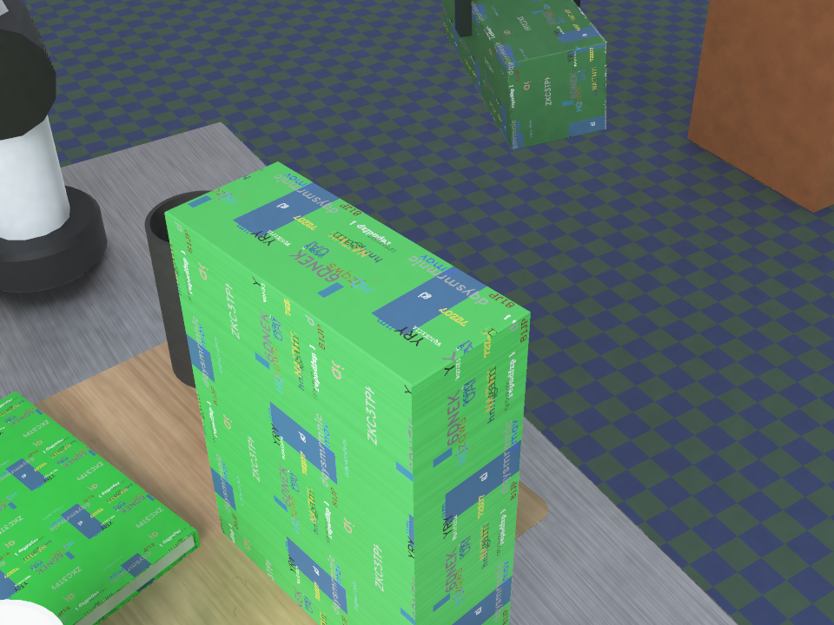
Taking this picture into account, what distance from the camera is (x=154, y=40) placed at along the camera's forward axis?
10.756 feet

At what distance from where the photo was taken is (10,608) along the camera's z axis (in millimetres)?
487

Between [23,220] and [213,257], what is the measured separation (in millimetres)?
377

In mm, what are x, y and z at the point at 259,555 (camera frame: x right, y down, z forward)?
(-86, 134, 600)

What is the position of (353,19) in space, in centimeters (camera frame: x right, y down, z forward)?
(-19.7, -90.7, 338.5)

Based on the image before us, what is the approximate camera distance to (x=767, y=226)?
8.072 feet

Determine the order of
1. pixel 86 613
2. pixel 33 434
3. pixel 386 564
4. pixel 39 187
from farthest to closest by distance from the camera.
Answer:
1. pixel 39 187
2. pixel 33 434
3. pixel 86 613
4. pixel 386 564

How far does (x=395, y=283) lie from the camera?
0.449 metres

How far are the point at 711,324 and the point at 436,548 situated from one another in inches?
71.53

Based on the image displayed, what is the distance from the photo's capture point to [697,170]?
2.656 metres

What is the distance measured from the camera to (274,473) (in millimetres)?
532

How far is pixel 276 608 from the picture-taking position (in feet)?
1.926

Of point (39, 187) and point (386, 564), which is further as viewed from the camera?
point (39, 187)

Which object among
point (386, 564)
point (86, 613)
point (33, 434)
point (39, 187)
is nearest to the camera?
point (386, 564)

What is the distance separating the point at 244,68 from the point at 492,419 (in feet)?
9.258

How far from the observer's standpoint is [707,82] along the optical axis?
2643 millimetres

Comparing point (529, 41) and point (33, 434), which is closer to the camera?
point (33, 434)

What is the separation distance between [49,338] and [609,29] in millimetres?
2816

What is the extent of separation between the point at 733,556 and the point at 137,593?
52.29 inches

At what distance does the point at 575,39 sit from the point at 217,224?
43.3cm

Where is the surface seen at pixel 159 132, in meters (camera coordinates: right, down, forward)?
(-0.666, -0.466, 2.832)

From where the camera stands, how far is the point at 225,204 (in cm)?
49.8

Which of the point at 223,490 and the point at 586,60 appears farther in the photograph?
the point at 586,60
